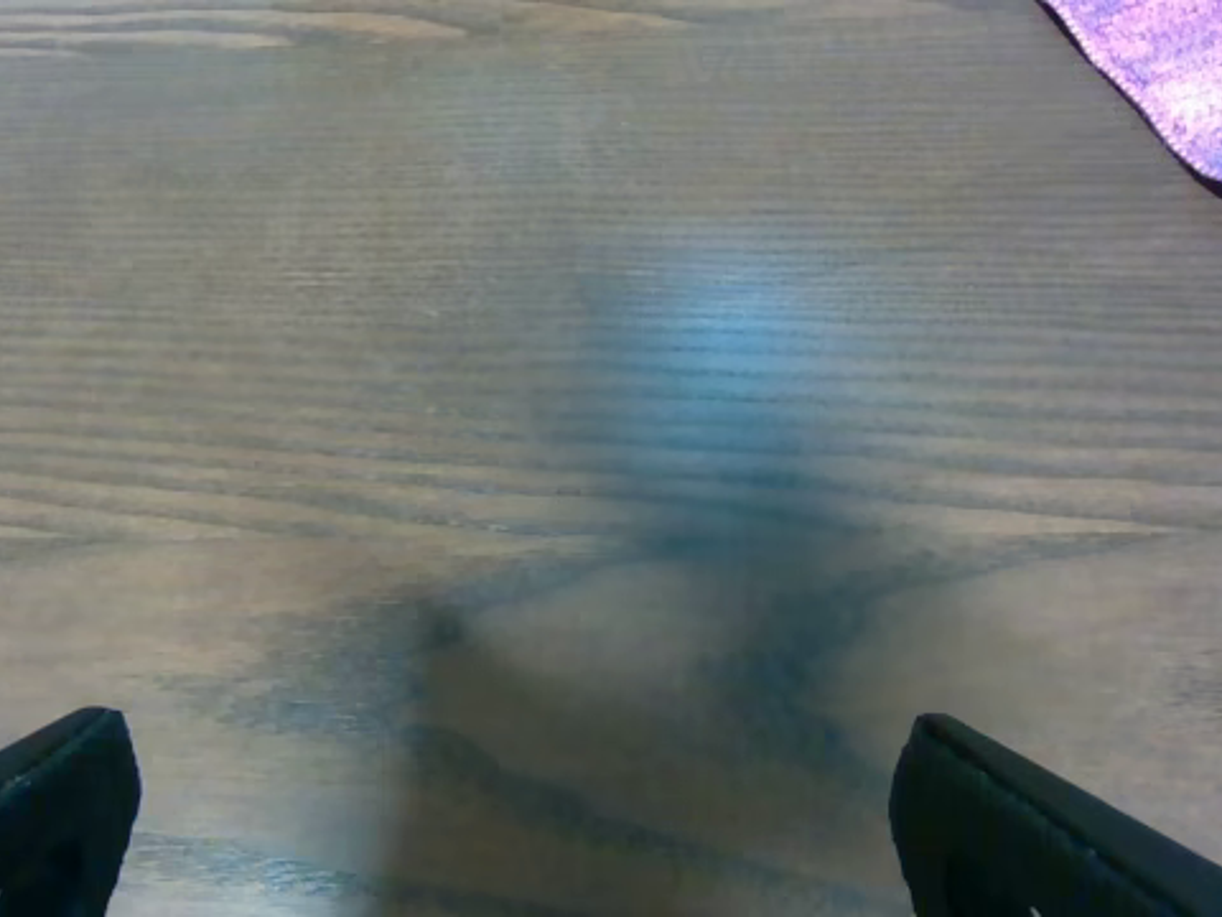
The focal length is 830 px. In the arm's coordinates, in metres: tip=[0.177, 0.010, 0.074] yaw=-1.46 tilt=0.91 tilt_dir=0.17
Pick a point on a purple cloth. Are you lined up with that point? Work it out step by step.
Purple cloth: at (1207, 59)
Spot straight below the gripper: (529, 801)
Error right in the picture ~ 0.202 m
Error up in the picture ~ 0.203 m
Picture right, in the arm's axes = (cos(yaw), sin(yaw)) = (cos(-1.46), sin(-1.46)) = (0.111, -0.994)
Picture up, in the arm's axes = (-sin(yaw), cos(yaw)) = (0.994, 0.111)
Move = error right * picture right + error up * picture up = 0.202 * (0.111, -0.994) + 0.203 * (0.994, 0.111) = (0.224, -0.178) m
Target = tip + move = (0.177, 0.010) + (0.224, -0.178) = (0.401, -0.168) m
Length of the move = sqrt(0.224**2 + (-0.178)**2) = 0.286 m
Lined up (within 0.02 m)? 0.286 >= 0.02, so no
